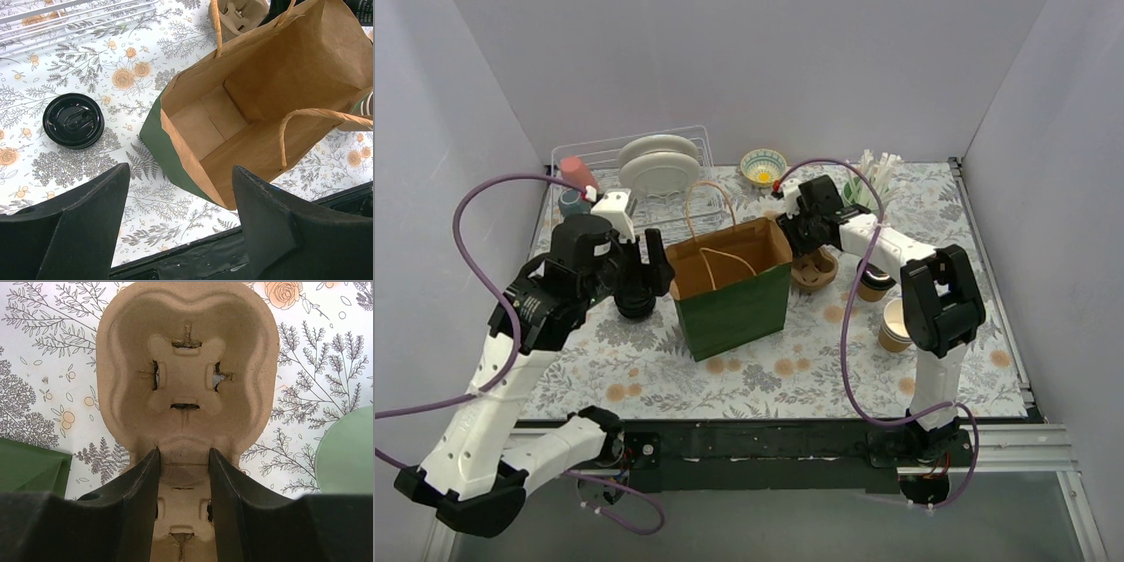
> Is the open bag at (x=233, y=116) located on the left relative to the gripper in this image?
No.
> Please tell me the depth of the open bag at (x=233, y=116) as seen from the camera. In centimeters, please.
47.6 cm.
